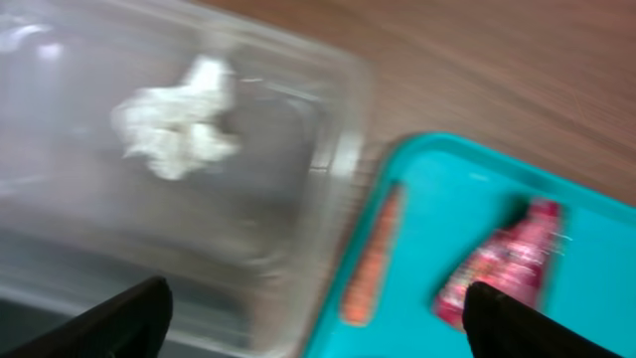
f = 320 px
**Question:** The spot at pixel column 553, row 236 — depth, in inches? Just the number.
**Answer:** 10.1

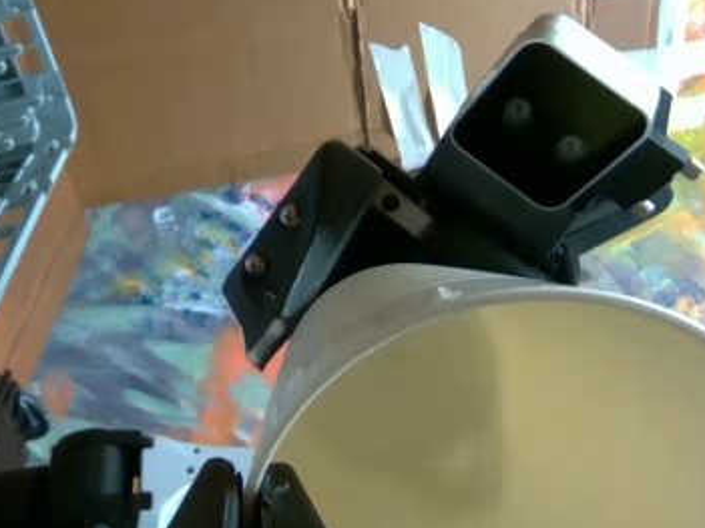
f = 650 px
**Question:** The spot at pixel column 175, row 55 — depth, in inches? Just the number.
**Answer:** 33.5

